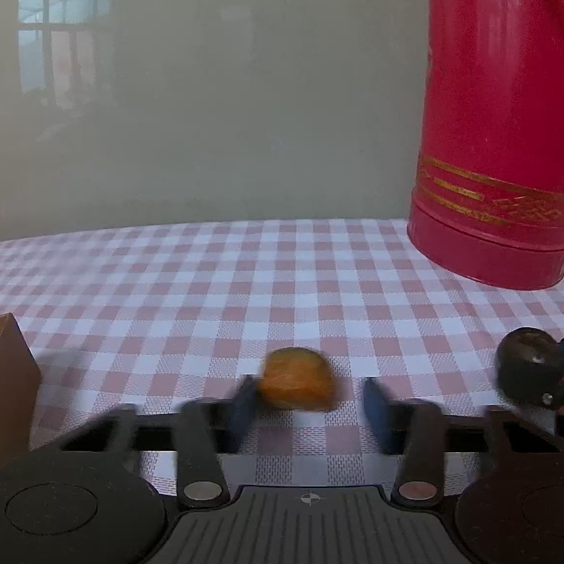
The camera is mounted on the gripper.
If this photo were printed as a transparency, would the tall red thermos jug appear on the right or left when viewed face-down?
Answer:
left
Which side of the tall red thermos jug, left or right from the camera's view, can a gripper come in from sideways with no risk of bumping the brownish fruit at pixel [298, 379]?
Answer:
right
